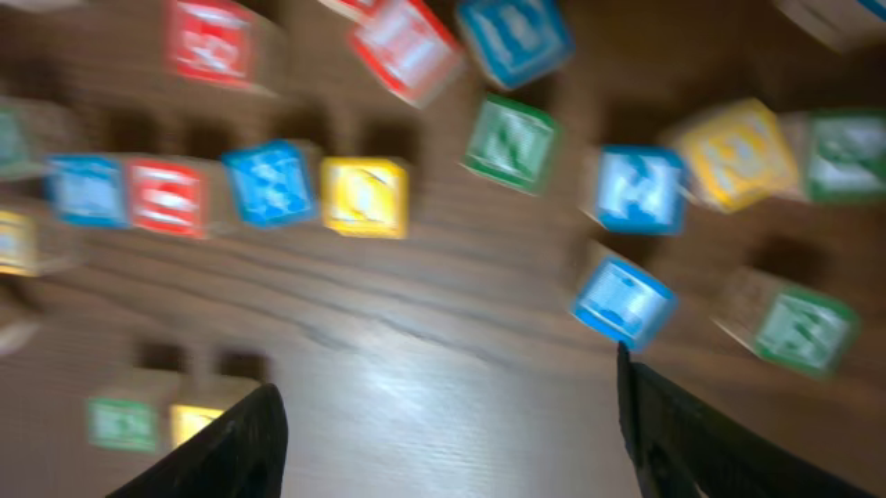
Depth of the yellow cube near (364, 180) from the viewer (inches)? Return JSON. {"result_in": 7.2}
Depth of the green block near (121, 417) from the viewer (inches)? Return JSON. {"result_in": 8.7}
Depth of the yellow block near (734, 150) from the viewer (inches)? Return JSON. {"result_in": 6.6}
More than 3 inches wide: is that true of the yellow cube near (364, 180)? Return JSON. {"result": false}
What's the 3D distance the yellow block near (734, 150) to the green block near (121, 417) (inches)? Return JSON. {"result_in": 11.8}
